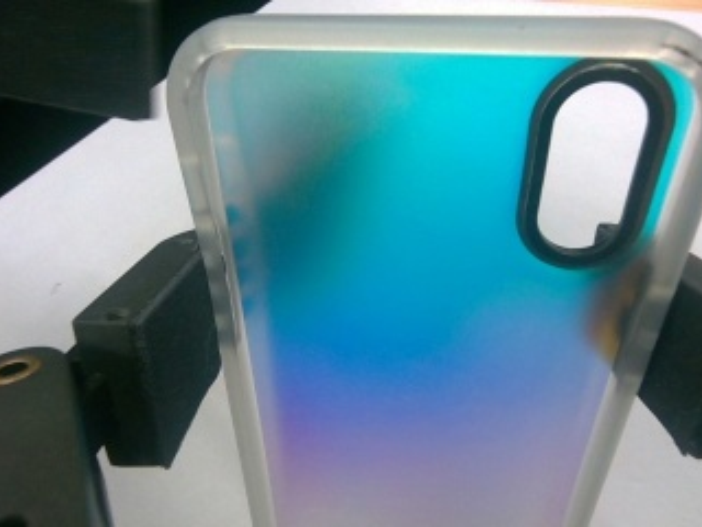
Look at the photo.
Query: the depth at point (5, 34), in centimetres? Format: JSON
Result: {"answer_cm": 9.7}
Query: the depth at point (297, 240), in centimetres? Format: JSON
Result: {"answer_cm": 7.4}
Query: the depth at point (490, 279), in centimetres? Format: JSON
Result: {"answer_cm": 7.6}
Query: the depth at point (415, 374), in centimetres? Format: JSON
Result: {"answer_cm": 8.6}
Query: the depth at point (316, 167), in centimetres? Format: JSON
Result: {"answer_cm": 6.9}
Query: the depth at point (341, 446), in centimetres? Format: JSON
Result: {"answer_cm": 9.5}
